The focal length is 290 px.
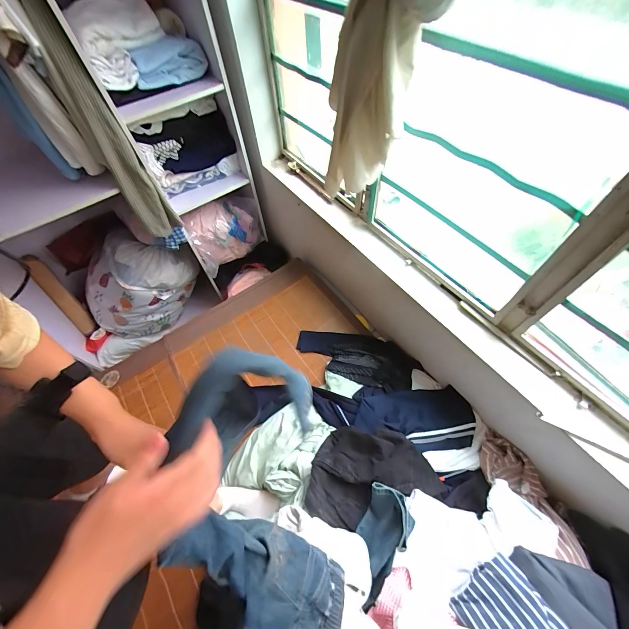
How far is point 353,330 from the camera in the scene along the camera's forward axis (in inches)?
46.41

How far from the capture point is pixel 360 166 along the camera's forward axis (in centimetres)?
62.5

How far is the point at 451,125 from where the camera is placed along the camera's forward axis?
2.416 feet

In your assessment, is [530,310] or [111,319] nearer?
[530,310]

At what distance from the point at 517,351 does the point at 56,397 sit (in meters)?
0.938

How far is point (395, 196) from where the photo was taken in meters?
1.081

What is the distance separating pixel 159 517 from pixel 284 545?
1.320ft

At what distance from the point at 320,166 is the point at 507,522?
129.4 centimetres

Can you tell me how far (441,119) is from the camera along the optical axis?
716 millimetres

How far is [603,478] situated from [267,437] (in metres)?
0.874

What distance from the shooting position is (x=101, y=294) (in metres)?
1.463

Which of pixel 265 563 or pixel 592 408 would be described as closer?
pixel 265 563

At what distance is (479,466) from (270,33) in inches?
59.87

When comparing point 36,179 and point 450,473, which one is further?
point 36,179

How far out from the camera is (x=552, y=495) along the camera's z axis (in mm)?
794

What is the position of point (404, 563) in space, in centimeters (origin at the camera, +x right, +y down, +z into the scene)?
(21.7, 60.1, 69.2)

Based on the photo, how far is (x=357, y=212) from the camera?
1.063 meters

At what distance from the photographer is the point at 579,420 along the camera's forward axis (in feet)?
2.148

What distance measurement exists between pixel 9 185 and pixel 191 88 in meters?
0.739

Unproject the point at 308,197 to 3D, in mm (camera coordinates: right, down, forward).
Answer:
(-25, -469, 1151)

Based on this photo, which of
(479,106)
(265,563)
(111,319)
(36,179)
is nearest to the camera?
(265,563)

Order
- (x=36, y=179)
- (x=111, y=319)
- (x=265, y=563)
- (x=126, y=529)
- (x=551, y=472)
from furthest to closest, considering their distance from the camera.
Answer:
(x=111, y=319) → (x=36, y=179) → (x=551, y=472) → (x=265, y=563) → (x=126, y=529)

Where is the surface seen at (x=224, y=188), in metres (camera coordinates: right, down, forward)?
(-0.428, -0.598, 1.358)
